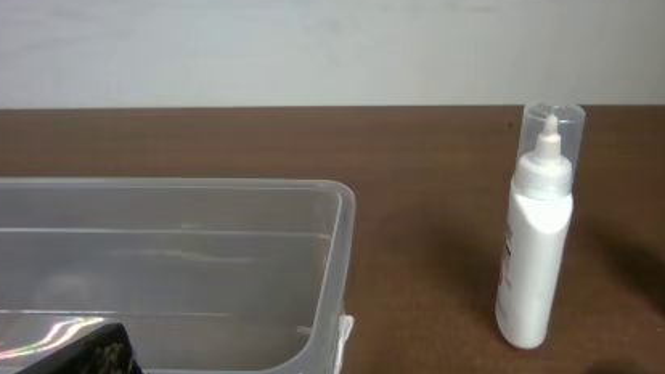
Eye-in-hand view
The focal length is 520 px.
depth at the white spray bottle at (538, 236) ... 25cm.
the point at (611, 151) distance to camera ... 49cm.
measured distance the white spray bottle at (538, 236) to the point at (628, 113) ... 40cm.
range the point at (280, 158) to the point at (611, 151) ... 33cm.
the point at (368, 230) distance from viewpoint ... 41cm.
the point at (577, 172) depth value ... 46cm.
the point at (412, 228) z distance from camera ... 41cm.
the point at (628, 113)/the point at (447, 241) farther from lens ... The point at (628, 113).
